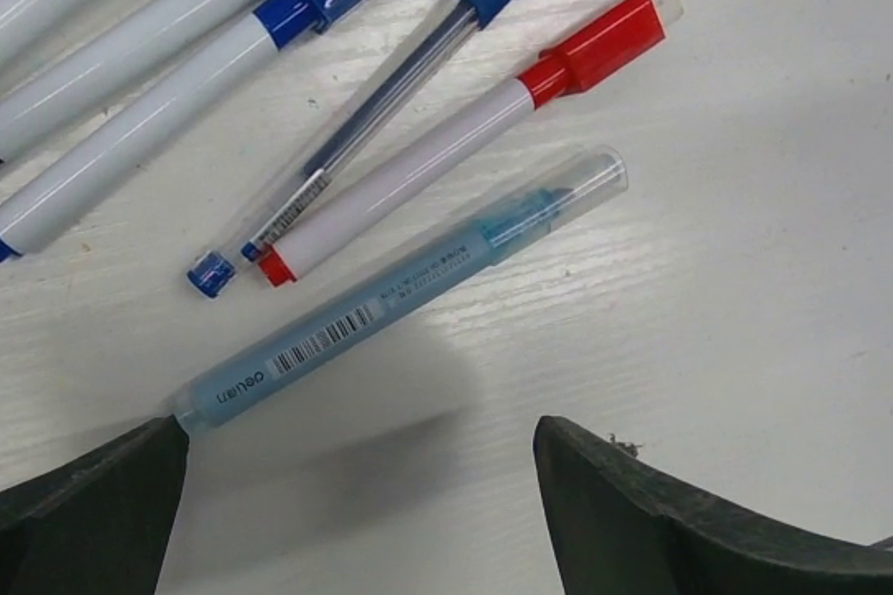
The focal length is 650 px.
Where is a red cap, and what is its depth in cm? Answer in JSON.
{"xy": [627, 30], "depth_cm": 14.1}
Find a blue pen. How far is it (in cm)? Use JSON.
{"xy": [586, 181], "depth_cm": 16.0}
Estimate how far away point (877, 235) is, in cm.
18.9
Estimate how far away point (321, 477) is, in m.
0.163
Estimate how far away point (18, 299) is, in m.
0.135
